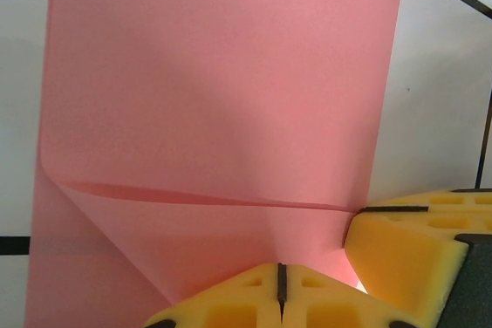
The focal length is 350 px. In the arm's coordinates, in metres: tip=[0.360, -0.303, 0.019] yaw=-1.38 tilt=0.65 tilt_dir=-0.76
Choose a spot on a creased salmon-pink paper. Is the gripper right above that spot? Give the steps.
Creased salmon-pink paper: pixel (215, 73)
Where the gripper would land: (264, 268)
Error right in the image ≈ -0.015 m
Error up in the image ≈ 0.056 m
Image right, in the arm's axes = (cos(yaw), sin(yaw)) = (cos(-1.38), sin(-1.38)) = (0.190, -0.982)
Image up, in the arm's axes = (-sin(yaw), cos(yaw)) = (0.982, 0.190)
Move = error right × image right + error up × image up = -0.015 × (0.190, -0.982) + 0.056 × (0.982, 0.190) = (0.052, 0.025) m
Target = tip + move = (0.360, -0.303) + (0.052, 0.025) = (0.412, -0.278) m
Length of the move = √(0.052² + 0.025²) = 0.058 m
Lined up (within 0.02 m)? 0.058 ≥ 0.02, so no
